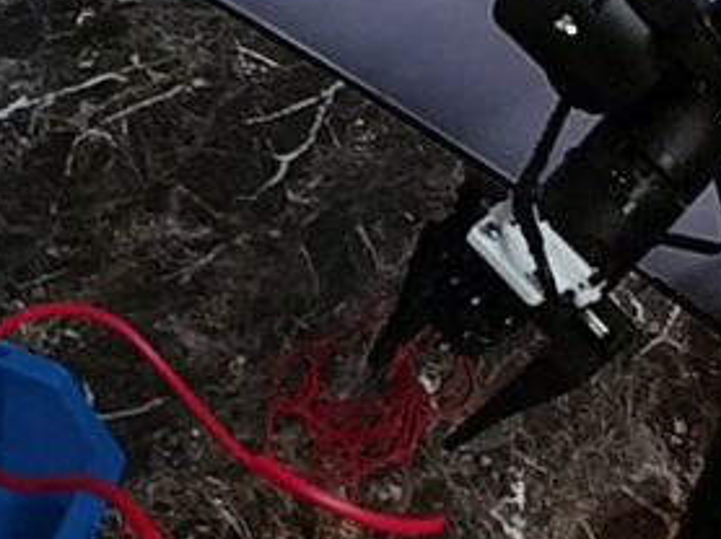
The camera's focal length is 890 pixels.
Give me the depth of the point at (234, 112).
Roughly 688 mm.

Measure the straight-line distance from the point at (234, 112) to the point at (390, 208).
Roughly 145 mm.

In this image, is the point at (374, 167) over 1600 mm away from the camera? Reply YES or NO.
NO.

